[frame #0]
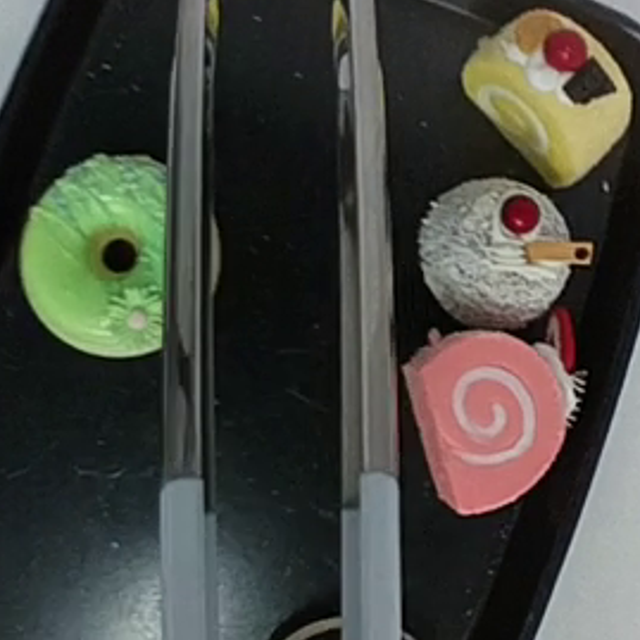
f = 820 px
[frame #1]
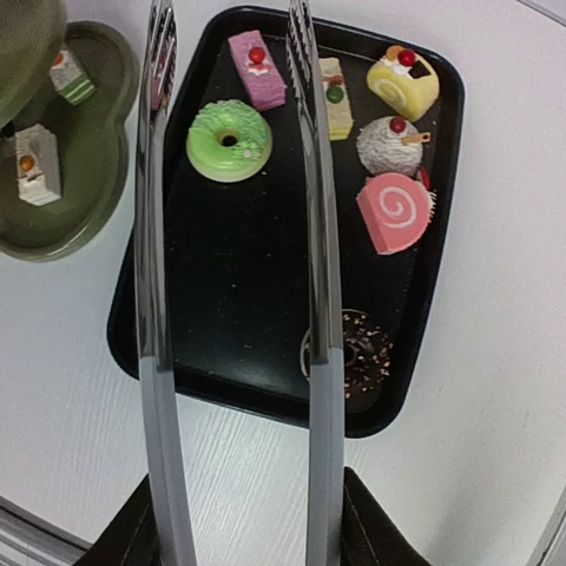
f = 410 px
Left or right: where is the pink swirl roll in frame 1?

right

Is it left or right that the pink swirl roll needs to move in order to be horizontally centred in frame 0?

left

